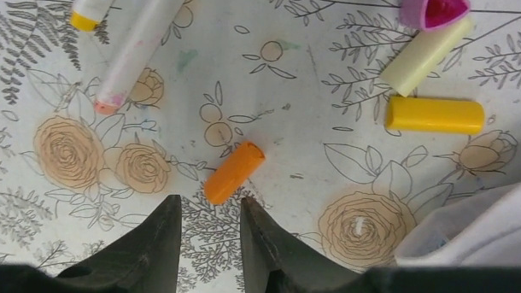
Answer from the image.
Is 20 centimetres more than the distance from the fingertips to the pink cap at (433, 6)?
Yes
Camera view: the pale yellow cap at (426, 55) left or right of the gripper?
Right
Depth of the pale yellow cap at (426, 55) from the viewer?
Around 12.4 centimetres
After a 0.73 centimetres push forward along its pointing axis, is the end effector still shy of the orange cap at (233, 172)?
Yes
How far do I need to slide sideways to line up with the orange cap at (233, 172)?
1.0 centimetres to the right
